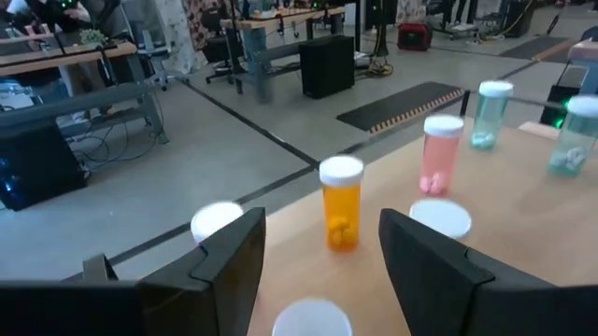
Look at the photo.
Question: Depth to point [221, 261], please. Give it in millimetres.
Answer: about 66 mm

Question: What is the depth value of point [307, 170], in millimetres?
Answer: about 2095 mm

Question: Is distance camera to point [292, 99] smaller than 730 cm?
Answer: yes

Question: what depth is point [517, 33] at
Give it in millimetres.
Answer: about 4619 mm

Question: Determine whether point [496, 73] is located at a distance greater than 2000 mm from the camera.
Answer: yes

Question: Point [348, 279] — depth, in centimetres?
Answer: about 18.4 cm

